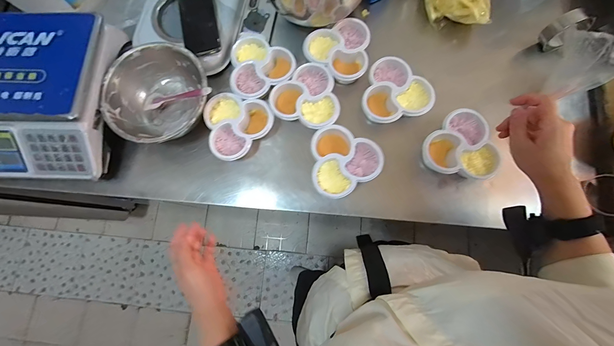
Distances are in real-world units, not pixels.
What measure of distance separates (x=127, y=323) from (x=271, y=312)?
25.51 inches

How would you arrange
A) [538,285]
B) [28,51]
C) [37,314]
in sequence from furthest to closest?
[37,314] > [28,51] > [538,285]

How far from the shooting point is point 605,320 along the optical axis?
19.7cm

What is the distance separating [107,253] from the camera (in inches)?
50.94

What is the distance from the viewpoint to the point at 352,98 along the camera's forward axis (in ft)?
2.04

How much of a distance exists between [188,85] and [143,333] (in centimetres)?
119.9

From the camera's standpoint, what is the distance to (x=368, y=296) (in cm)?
38.8

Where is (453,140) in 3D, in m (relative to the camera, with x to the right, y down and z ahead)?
(0.288, -0.064, 0.537)

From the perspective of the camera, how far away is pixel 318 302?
436 millimetres

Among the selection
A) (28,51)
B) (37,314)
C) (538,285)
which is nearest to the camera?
(538,285)

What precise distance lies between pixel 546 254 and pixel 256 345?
41.4 centimetres

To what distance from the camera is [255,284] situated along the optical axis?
1252 mm

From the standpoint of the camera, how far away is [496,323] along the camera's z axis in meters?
0.22

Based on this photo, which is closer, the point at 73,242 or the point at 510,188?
the point at 510,188

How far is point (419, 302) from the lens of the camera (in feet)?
0.88

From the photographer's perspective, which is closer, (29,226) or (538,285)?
(538,285)

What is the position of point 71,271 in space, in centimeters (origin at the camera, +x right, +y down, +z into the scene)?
(-110.6, 46.2, 127.4)

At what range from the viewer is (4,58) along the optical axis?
1.721ft

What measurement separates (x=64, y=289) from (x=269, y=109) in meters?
1.42

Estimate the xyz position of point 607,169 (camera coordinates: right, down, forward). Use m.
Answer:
(0.583, -0.006, 0.527)

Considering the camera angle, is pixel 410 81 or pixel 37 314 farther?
pixel 37 314

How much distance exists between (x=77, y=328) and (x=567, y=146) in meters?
1.77

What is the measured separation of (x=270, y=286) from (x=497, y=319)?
115.3 centimetres
